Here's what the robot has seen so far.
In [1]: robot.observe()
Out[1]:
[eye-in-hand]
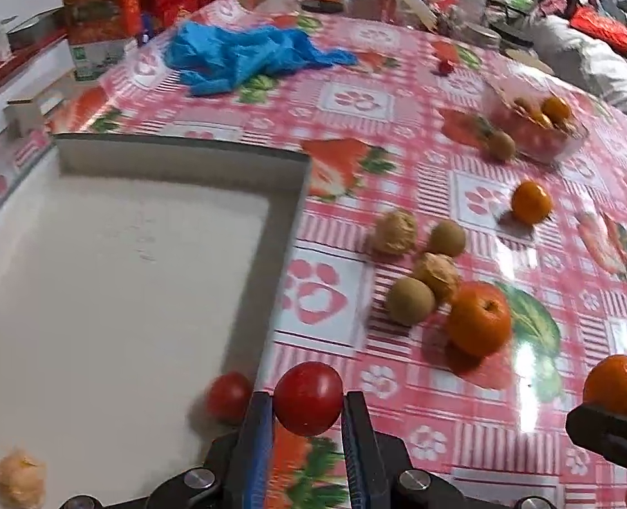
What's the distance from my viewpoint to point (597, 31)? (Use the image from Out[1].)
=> 153.9 centimetres, roughly.
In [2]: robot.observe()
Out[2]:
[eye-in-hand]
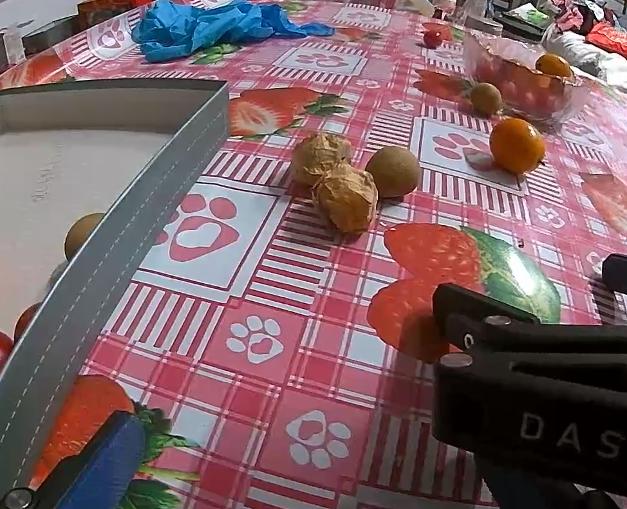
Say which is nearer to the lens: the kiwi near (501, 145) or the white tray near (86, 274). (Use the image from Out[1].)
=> The white tray is nearer.
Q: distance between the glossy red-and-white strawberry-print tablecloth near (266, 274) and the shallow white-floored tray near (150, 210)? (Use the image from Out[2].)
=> roughly 5.5 centimetres
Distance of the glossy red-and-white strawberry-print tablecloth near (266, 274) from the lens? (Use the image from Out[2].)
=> I'd say 15.2 centimetres.
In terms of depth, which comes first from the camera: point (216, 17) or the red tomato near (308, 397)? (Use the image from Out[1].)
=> The red tomato near (308, 397) is nearer the lens.
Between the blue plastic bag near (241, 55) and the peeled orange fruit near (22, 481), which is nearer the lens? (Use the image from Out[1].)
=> The peeled orange fruit.
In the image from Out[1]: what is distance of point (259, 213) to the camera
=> Estimated at 25.9 centimetres.
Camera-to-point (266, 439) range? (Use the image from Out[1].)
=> Maybe 9.3 centimetres.
